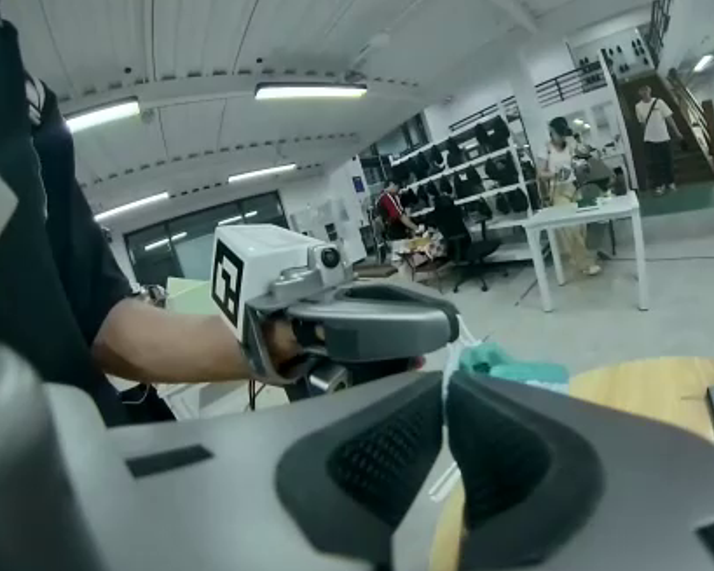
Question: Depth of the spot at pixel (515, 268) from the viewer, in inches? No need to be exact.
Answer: Roughly 112 inches from the viewpoint.

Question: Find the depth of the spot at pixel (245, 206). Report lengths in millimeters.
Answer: Estimated at 5583 millimeters.

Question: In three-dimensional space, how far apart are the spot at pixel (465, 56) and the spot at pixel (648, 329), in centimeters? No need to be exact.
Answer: It's about 376 centimeters.

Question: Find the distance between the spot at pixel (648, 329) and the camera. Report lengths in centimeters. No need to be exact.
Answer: About 100 centimeters from the camera.

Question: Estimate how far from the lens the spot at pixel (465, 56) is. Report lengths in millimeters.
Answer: Its depth is about 2487 millimeters.

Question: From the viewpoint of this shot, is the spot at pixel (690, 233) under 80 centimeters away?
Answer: no

